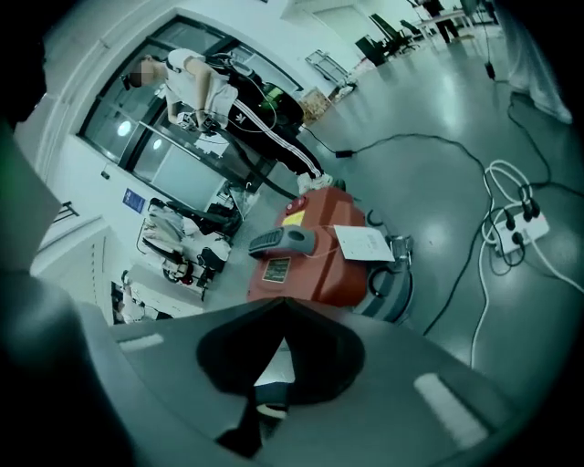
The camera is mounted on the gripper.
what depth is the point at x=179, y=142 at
188.9cm

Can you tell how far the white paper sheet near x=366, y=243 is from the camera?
17.9cm

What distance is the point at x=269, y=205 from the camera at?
186.9cm

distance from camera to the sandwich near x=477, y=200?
No sandwich in view, so I can't say.

